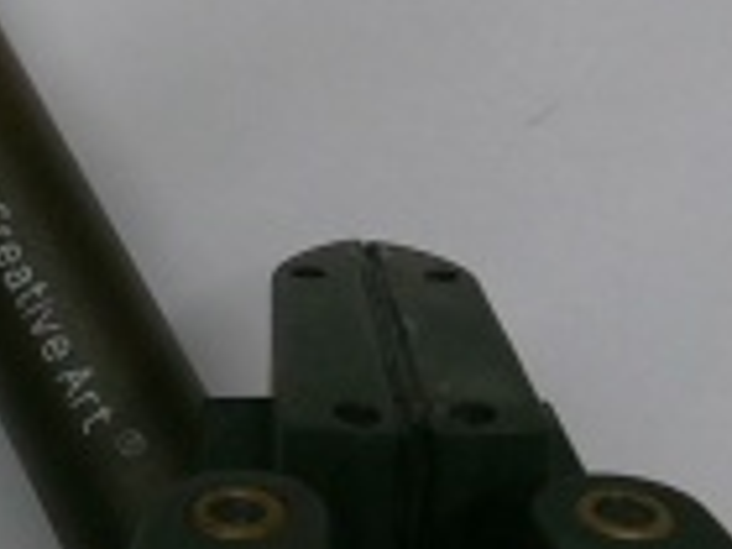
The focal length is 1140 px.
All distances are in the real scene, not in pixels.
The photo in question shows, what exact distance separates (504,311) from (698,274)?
0.024 metres

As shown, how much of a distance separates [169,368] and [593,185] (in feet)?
0.210

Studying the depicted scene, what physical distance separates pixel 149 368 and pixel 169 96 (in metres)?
0.049

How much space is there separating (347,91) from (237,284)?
29mm

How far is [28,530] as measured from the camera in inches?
4.45

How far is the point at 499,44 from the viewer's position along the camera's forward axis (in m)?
0.145

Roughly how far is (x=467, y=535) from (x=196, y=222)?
6.2cm

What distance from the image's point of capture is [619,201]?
13.9cm

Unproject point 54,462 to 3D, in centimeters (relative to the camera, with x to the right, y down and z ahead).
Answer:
(-2.6, 1.6, 9.2)

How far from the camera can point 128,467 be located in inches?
3.58

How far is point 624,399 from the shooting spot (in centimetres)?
12.9

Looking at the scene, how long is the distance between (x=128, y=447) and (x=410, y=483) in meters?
0.025

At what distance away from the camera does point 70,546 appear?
9.2 cm

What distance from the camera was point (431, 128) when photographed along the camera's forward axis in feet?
0.454

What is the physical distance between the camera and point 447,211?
13.4cm

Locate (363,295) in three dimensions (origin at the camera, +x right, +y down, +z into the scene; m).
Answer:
(0.000, 0.002, 0.100)

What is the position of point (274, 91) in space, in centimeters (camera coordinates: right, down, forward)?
(-1.1, -2.2, 13.7)

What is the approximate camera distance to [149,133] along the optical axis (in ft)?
0.434
